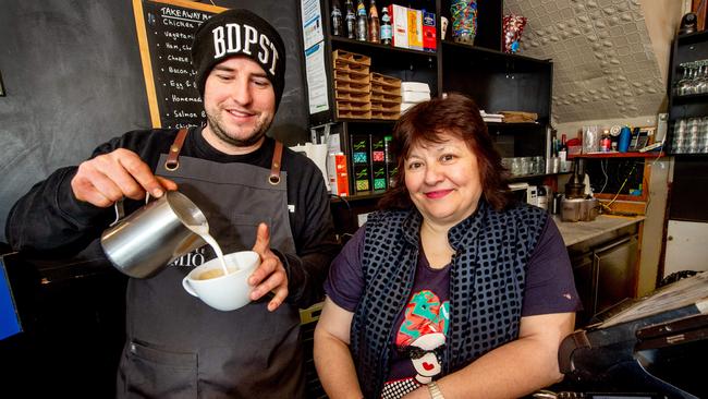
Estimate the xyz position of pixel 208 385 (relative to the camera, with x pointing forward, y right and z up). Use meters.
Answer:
(1.03, -0.46, -0.58)

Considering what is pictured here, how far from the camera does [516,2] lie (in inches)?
120

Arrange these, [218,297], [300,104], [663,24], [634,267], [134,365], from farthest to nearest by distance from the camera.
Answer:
[634,267] > [663,24] > [300,104] > [134,365] > [218,297]

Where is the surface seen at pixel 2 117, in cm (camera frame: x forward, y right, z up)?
(143, -153, 36)

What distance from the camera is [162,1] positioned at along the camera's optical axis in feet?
5.62

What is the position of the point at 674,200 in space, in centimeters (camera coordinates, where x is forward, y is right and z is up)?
(321, 313, -1)

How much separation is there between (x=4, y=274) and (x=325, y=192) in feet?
3.43

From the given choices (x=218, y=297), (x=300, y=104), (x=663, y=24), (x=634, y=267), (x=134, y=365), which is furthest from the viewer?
(x=634, y=267)

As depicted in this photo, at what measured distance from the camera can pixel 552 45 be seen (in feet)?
10.4

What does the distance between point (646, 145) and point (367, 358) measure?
3.69 m

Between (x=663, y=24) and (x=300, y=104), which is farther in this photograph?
(x=663, y=24)

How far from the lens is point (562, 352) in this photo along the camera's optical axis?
0.71 meters

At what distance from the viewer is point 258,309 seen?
1.11 m

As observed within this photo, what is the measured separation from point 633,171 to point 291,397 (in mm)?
4005

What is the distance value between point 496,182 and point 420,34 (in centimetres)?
159

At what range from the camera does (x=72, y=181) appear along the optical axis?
2.67 feet

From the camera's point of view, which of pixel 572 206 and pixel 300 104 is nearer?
pixel 300 104

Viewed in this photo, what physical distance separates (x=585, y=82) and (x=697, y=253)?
194 centimetres

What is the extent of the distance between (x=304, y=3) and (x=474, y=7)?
142 cm

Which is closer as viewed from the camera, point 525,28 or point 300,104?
point 300,104

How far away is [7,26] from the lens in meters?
1.41

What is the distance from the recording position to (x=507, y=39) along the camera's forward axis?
3.00 m

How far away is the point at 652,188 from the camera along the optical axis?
3324 mm
